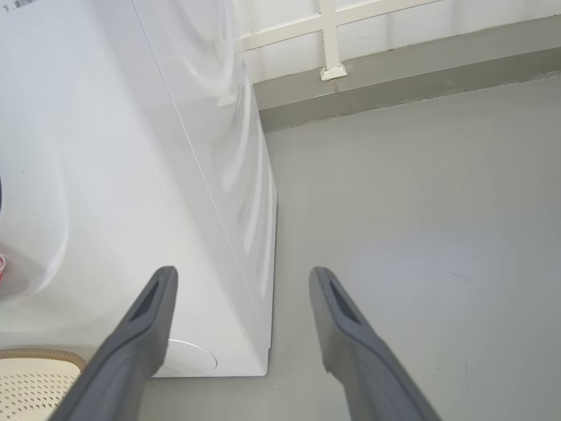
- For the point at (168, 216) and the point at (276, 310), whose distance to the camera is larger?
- The point at (276, 310).
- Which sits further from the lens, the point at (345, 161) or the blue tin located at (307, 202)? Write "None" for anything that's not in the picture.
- None
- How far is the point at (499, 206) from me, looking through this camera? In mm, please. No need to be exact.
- 594 millimeters.
